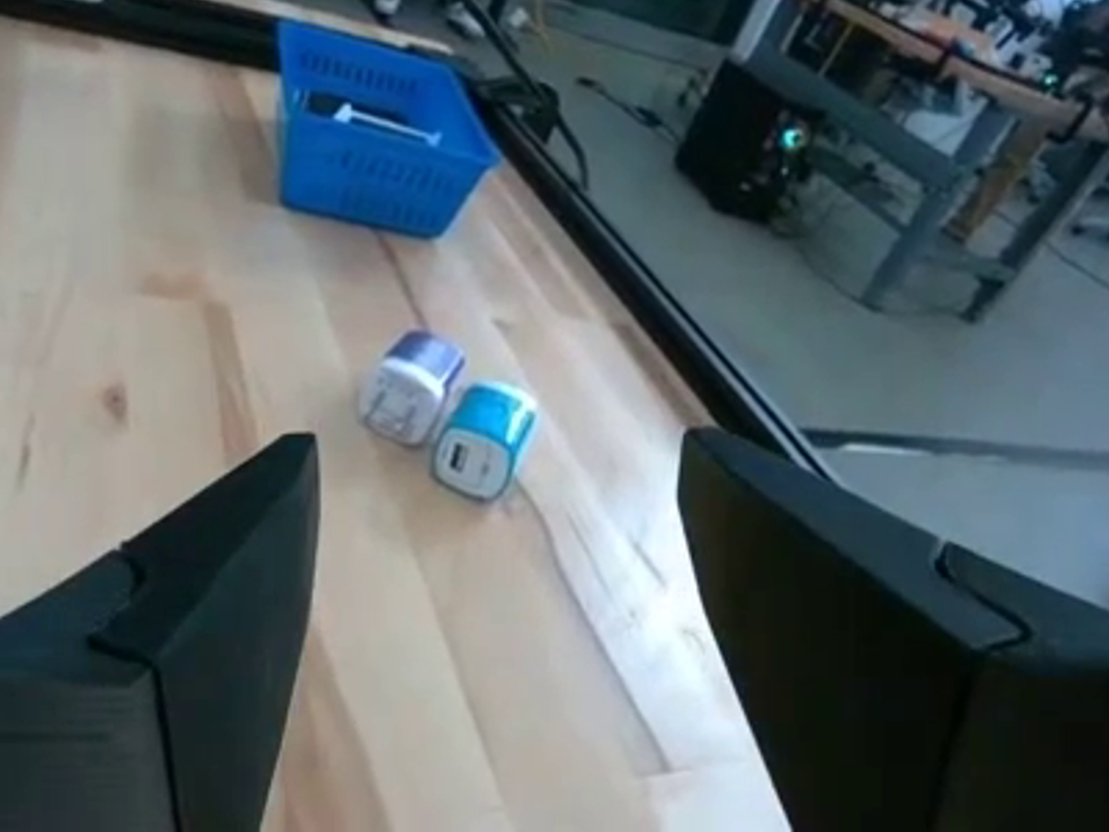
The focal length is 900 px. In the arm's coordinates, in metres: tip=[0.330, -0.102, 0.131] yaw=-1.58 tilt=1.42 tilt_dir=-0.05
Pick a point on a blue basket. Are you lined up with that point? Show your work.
Blue basket: pixel (369, 178)
Where the gripper would land if it went straight down: below the image
Offset right in the image: about -0.017 m
Offset up in the image: about 0.359 m
Image right, in the arm's axes = (cos(yaw), sin(yaw)) = (cos(-1.58), sin(-1.58)) = (-0.009, -1.000)
Image up, in the arm's axes = (-sin(yaw), cos(yaw)) = (1.000, -0.009)
Move = offset right * image right + offset up * image up = -0.017 * (-0.009, -1.000) + 0.359 * (1.000, -0.009) = (0.359, 0.014) m
New position = tip + move = (0.330, -0.102) + (0.359, 0.014) = (0.689, -0.088) m
Length of the move = sqrt(0.359^2 + 0.014^2) = 0.359 m
Lined up (within 0.02 m)? 0.359 >= 0.02, so no
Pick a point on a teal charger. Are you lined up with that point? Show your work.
Teal charger: pixel (485, 435)
Where the gripper would land if it went straight down: below the image
Offset right in the image: about 0.041 m
Offset up in the image: about 0.173 m
Image right, in the arm's axes = (cos(yaw), sin(yaw)) = (cos(-1.58), sin(-1.58)) = (-0.009, -1.000)
Image up, in the arm's axes = (-sin(yaw), cos(yaw)) = (1.000, -0.009)
Move = offset right * image right + offset up * image up = 0.041 * (-0.009, -1.000) + 0.173 * (1.000, -0.009) = (0.173, -0.043) m
New position = tip + move = (0.330, -0.102) + (0.173, -0.043) = (0.503, -0.145) m
Length of the move = sqrt(0.173^2 + (-0.043)^2) = 0.178 m
Lined up (within 0.02 m)? 0.178 >= 0.02, so no
